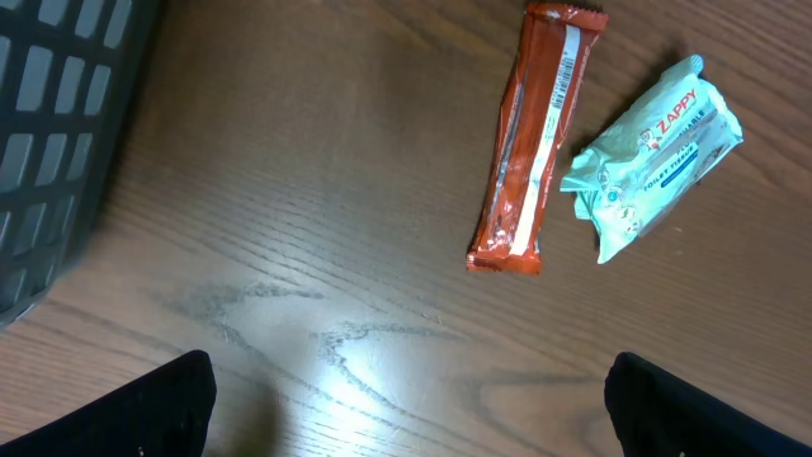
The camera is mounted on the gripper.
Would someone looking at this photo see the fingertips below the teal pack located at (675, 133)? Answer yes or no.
Yes.

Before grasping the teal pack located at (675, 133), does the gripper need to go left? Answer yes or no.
No.

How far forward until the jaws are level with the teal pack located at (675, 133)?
Looks like 0.174 meters.

